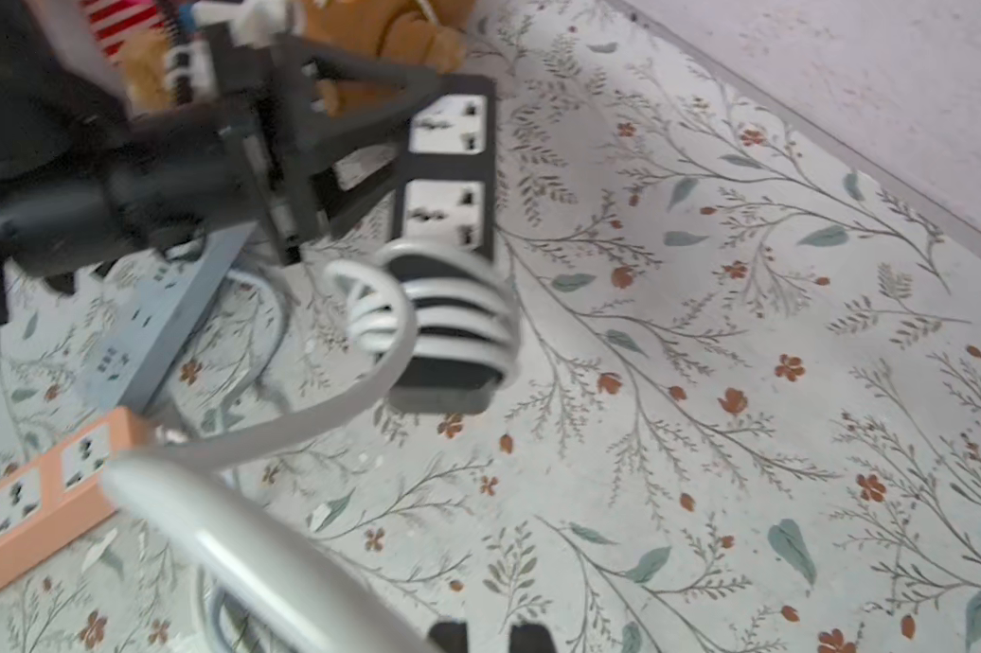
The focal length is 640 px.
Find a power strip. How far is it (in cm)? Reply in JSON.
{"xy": [45, 505], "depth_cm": 40.5}
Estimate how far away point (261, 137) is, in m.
0.267
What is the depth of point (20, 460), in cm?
47.0
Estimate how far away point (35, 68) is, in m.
0.229
